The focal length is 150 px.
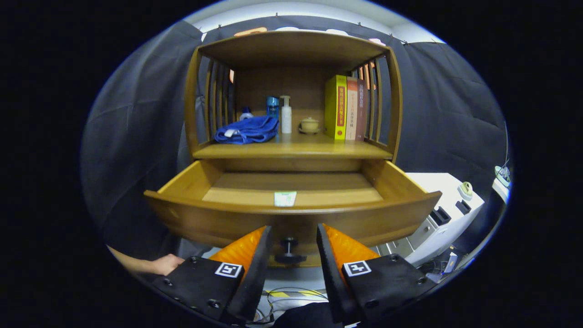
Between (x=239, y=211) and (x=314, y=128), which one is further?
(x=314, y=128)

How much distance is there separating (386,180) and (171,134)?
1159 millimetres

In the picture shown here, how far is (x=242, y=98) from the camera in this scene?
628 millimetres

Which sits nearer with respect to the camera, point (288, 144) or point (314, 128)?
point (288, 144)

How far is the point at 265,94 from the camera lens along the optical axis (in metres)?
0.625

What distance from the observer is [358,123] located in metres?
0.516

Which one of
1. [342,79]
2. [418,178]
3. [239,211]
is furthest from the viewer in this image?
[418,178]

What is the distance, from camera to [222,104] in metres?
0.506

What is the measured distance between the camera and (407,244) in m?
0.341

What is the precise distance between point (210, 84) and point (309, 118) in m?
0.444

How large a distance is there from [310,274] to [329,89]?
3.234 feet

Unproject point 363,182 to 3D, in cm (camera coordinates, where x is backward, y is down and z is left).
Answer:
(-46.5, 4.8, -22.8)

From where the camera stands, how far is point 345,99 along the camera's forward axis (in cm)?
47.9

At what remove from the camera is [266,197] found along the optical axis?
40.4 cm

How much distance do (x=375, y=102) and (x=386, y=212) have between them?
47.0 centimetres

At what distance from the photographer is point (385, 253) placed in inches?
17.46

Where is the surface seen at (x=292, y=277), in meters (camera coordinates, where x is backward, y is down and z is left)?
(-0.540, 0.600, 0.014)
